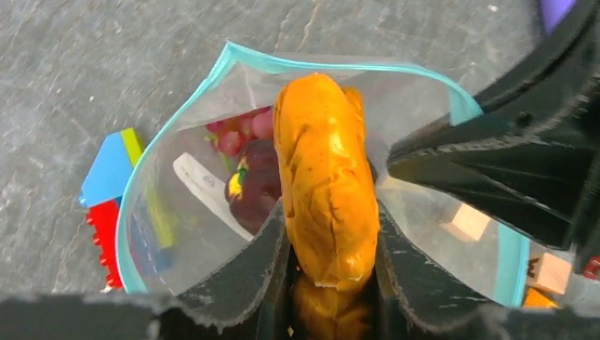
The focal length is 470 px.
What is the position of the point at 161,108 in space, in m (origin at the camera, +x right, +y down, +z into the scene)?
(-0.117, -0.052, 0.408)

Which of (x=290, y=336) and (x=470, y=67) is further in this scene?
(x=470, y=67)

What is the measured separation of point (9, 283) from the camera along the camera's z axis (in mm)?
372

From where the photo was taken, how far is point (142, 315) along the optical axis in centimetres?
3.8

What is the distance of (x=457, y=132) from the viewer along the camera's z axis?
16.9 cm

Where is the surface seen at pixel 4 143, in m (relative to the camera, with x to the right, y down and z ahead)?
(-0.231, -0.021, 0.386)

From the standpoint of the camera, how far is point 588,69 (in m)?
0.111

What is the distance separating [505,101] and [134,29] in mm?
350

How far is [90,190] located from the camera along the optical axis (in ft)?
1.182

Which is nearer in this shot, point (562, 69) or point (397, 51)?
point (562, 69)

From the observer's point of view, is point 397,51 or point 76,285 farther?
point 397,51

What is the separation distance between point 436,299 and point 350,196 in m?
0.027

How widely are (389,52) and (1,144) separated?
0.341m

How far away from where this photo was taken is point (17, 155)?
0.386m

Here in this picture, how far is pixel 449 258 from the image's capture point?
0.420 meters

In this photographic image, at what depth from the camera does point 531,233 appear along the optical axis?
0.178m

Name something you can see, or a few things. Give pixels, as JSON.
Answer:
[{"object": "orange food", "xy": [324, 160]}]

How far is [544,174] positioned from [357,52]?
0.306m
